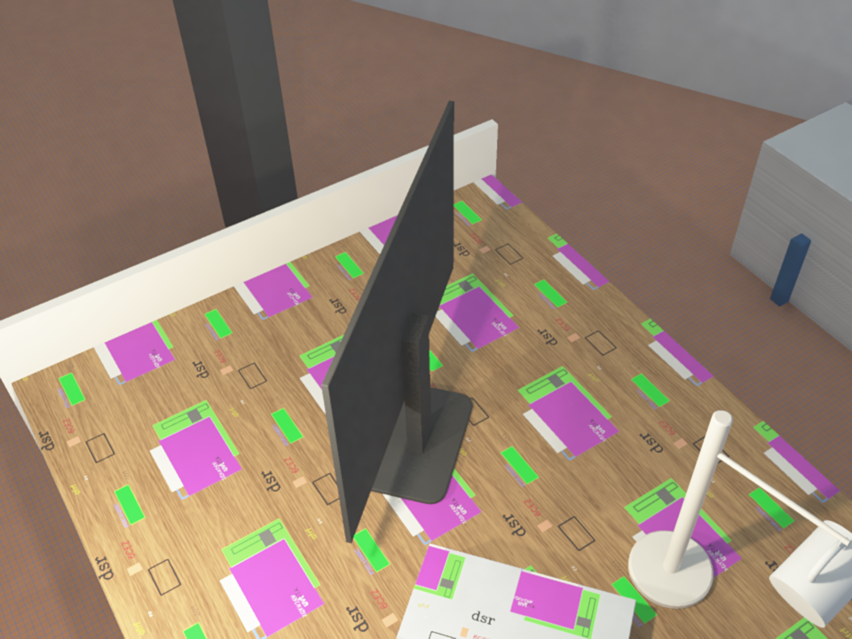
whether the monitor at (399, 356) is farther from the viewer than pixel (820, 613)
Options: Yes | No
Yes

From the camera, how far is the mug at (817, 576)?
Options: 1.74 m | 2.80 m | 4.49 m | 1.08 m
1.08 m

Is the distance from the camera to pixel (486, 627) smaller than the distance from the camera to pixel (674, 216)?
Options: Yes | No
Yes

depth of pixel (817, 83)
Options: 2.25 m | 4.48 m | 6.33 m | 3.18 m
3.18 m

Give me the range from the camera to pixel (105, 295).
Options: 0.85 m | 1.66 m
1.66 m

In this picture, how far from the camera is pixel (87, 175)?
Options: 11.80 m | 4.90 m | 7.60 m | 3.15 m
3.15 m

Tell me how far into the scene pixel (162, 158) sits, measured from the camera.
Options: 3.21 m | 6.68 m
3.21 m

